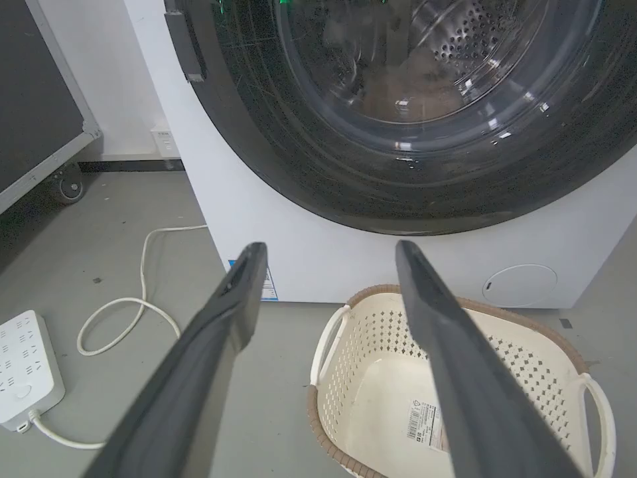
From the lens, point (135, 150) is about 44 inches away.
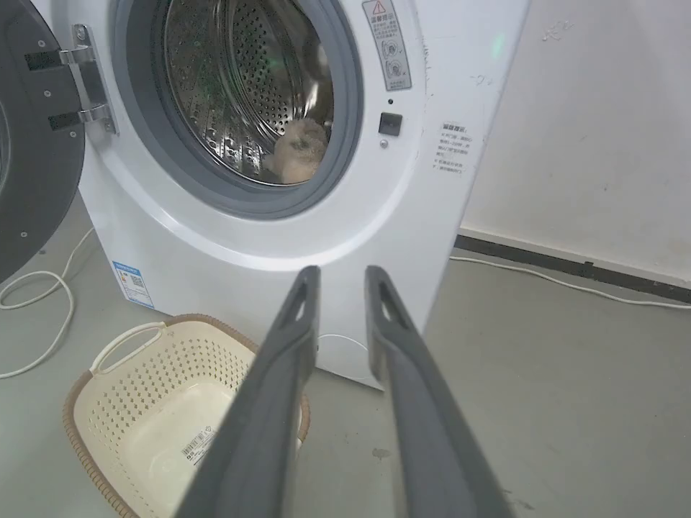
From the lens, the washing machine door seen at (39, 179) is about 17 inches away.
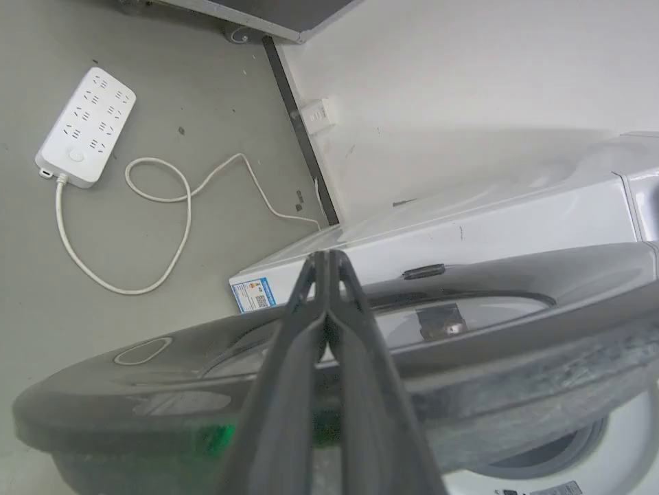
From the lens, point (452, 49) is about 37 inches away.
